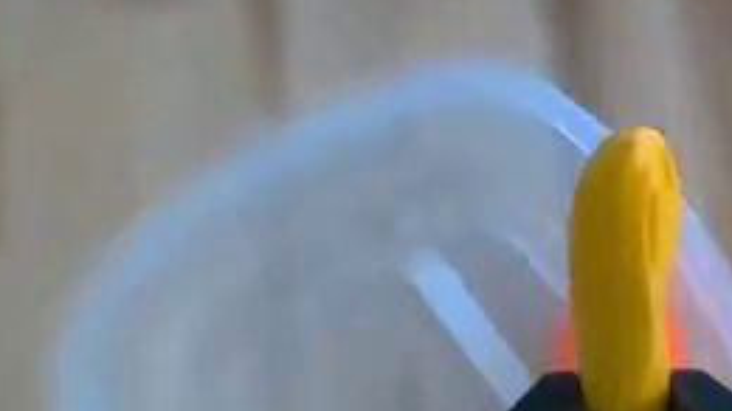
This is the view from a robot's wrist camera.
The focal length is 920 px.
In this image, point 119,12 is behind point 660,356 by roughly 23.8 cm.
In this image, point 249,381 is behind point 693,403 by roughly 19.9 cm.
distance from point 693,403 to point 119,12 is roughly 28.2 cm
Seen from the camera, point 52,66 lies at a depth of 33.0 cm.
